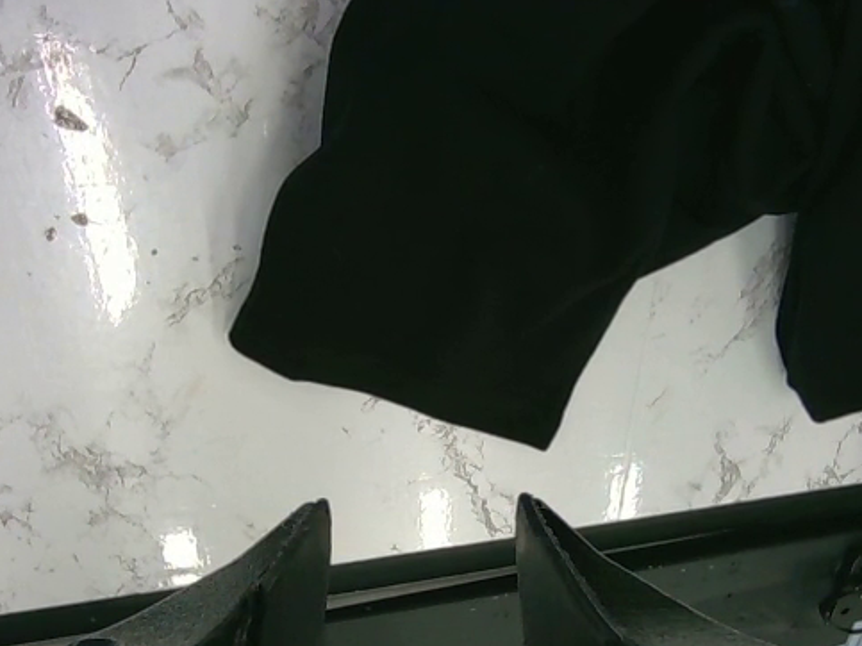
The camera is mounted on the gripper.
Operator: What's the depth of the black cloth at x=527, y=154 in this frame, in millimeters?
Robot: 234 millimetres.
Operator: sideways move needed to align with the black cloth at x=527, y=154, in millimeters?
Robot: Right: 35 millimetres.
